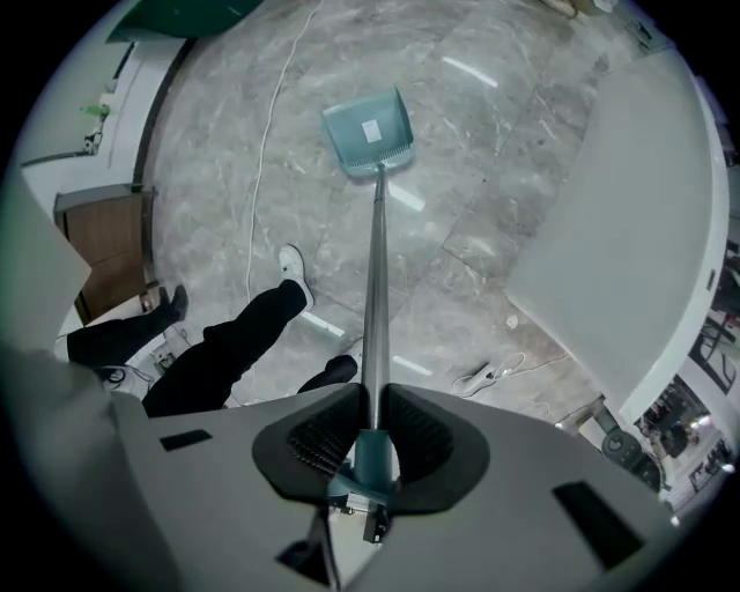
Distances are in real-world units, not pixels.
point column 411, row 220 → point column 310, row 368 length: 34.2in
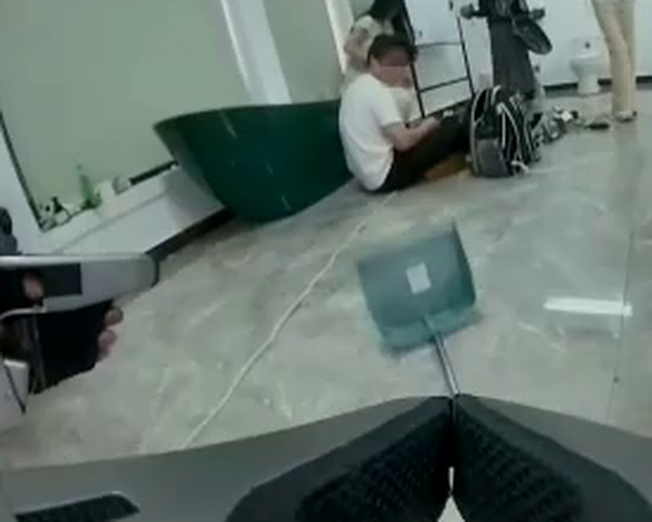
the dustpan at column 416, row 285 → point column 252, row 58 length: 90.6in
